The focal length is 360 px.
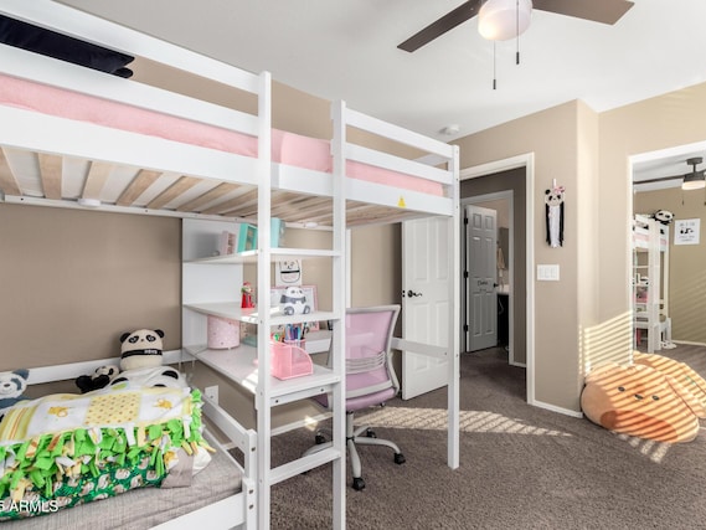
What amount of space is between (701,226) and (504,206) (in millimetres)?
2407

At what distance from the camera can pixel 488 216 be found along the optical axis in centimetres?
533

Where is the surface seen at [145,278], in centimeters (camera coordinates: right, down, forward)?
(-115, 8, 208)

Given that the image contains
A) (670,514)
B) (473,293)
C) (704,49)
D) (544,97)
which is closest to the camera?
(670,514)

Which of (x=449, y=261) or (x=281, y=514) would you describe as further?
(x=449, y=261)

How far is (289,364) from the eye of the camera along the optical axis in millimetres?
1440

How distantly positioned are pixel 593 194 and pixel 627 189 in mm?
232

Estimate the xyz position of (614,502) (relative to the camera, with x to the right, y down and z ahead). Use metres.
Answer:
(1.27, 1.15, 1.71)

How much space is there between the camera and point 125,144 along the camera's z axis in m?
1.04

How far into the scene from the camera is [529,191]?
306 cm

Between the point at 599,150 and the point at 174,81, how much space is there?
3.26 metres

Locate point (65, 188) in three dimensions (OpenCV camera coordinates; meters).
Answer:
(-1.21, -0.33, 1.59)

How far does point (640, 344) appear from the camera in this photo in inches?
154

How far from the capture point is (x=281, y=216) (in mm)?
2431

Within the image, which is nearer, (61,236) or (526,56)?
(61,236)

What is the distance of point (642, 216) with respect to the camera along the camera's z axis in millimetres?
3854

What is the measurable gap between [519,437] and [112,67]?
283 centimetres

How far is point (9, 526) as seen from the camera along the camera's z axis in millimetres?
978

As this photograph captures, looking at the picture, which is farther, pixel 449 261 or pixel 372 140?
pixel 372 140

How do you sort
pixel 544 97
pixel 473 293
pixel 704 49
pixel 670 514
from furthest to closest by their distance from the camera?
pixel 473 293 → pixel 544 97 → pixel 704 49 → pixel 670 514

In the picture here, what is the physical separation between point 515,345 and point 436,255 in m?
1.71

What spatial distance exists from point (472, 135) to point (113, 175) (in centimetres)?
306

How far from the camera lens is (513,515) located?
64.7 inches
